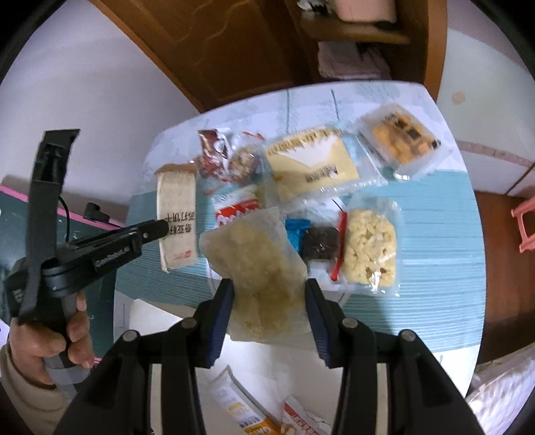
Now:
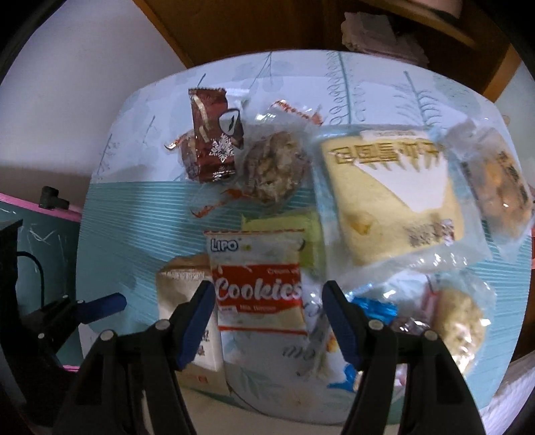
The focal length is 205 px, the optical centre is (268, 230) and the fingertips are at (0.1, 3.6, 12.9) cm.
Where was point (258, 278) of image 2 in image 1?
[237, 210]
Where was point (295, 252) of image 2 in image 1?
[252, 194]
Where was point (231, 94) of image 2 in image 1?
[221, 131]
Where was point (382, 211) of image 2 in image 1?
[289, 169]
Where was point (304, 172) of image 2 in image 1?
[257, 164]
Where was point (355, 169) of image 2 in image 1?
[277, 155]
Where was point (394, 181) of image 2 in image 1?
[297, 155]
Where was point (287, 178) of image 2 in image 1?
[245, 166]
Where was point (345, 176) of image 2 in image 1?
[272, 159]
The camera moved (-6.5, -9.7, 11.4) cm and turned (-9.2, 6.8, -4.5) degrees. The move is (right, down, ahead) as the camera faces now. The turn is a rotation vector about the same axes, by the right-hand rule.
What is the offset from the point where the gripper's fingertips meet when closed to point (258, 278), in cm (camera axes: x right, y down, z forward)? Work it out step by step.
In image 1: (237, 210)
Lens distortion: small
Without the rotation = (237, 210) rotated by (9.2, -6.8, 4.5) degrees = (213, 171)
Shift in y = 171 - 278 = -107 px
Pixels from centre = 171 - 230 = -59 px
Depth = (focal length * move down - pixels from centre * move ahead) / shift = (205 * (-9.7) - (-59) * 11.4) / (-107) = (-1988.5 - (-672.6)) / (-107) = -1315.9 / (-107) = 12.3 cm
Right of the camera = (x - centre x) * depth / focal length = (258 - 268) * 12.3 / 205 = -0.6 cm
Down from the camera = (y - centre y) * depth / focal length = (278 - 230) * 12.3 / 205 = 2.9 cm
Offset = (right, down, depth) - fingertips = (-0.6, 2.9, 12.3) - (0.1, 3.6, 12.9) = (-0.7, -0.7, -0.6) cm
Between the fingers? yes
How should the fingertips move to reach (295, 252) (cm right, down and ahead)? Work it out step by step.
In image 1: (252, 194)
Lens distortion: small
Without the rotation = (252, 194) rotated by (9.2, -6.8, 4.5) degrees = (230, 156)
Shift in y = 156 - 252 = -96 px
Pixels from centre = 156 - 230 = -74 px
Depth = (focal length * move down - pixels from centre * move ahead) / shift = (205 * (-9.7) - (-74) * 11.4) / (-96) = (-1988.5 - (-843.6)) / (-96) = -1144.9 / (-96) = 11.9 cm
Right of the camera = (x - centre x) * depth / focal length = (295 - 268) * 11.9 / 205 = 1.6 cm
Down from the camera = (y - centre y) * depth / focal length = (252 - 230) * 11.9 / 205 = 1.3 cm
Offset = (right, down, depth) - fingertips = (1.6, 1.3, 11.9) - (0.1, 3.6, 12.9) = (1.5, -2.3, -1.0) cm
Between the fingers? no
